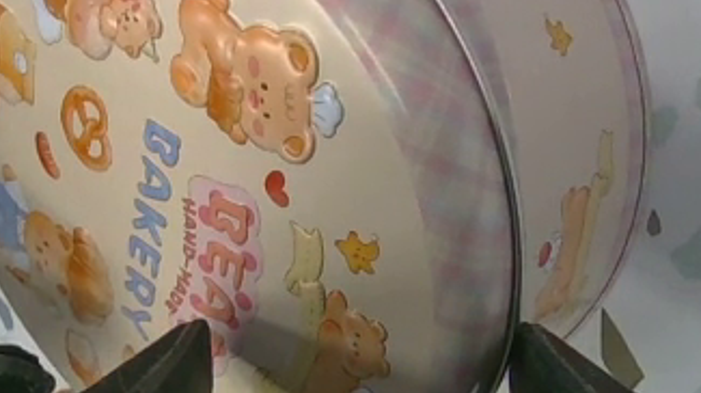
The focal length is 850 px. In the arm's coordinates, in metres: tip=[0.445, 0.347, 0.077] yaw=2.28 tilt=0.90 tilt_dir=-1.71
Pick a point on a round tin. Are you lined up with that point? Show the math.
Round tin: pixel (290, 72)
Where the gripper would land, going straight down: (358, 344)
Error right in the picture ≈ 0.004 m
Error up in the picture ≈ 0.048 m
Picture right, in the arm's axes = (cos(yaw), sin(yaw)) = (cos(2.28), sin(2.28)) = (-0.651, 0.759)
Picture up, in the arm's axes = (-sin(yaw), cos(yaw)) = (-0.759, -0.651)
Move = error right × picture right + error up × picture up = 0.004 × (-0.651, 0.759) + 0.048 × (-0.759, -0.651) = (-0.039, -0.028) m
New position = tip + move = (0.445, 0.347) + (-0.039, -0.028) = (0.406, 0.319) m
Distance to move = √((-0.039)² + (-0.028)²) = 0.048 m
Lined up (within 0.02 m)? 0.048 ≥ 0.02, so no
